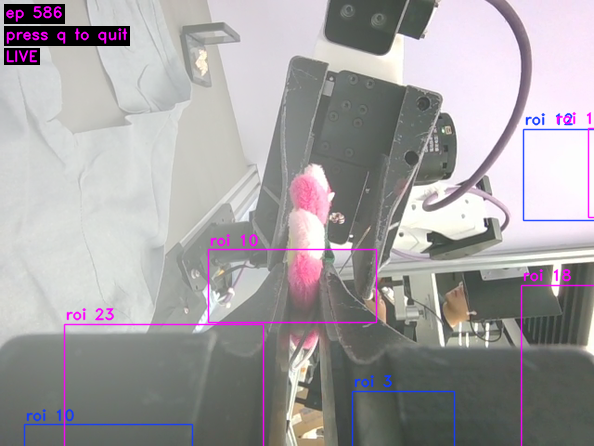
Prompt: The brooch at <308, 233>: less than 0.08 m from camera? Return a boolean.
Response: false

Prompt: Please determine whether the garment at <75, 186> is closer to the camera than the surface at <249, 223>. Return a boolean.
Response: true

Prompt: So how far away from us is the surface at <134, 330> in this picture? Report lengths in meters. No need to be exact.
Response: 0.36 m

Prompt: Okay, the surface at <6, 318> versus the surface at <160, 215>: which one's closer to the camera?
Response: the surface at <6, 318>

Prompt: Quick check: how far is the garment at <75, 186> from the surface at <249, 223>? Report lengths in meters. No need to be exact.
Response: 0.27 m

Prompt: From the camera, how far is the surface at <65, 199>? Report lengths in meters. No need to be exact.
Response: 0.31 m

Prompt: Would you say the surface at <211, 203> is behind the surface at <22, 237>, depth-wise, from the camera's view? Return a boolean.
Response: true

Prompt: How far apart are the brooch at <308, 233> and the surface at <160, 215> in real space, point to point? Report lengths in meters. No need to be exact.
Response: 0.35 m

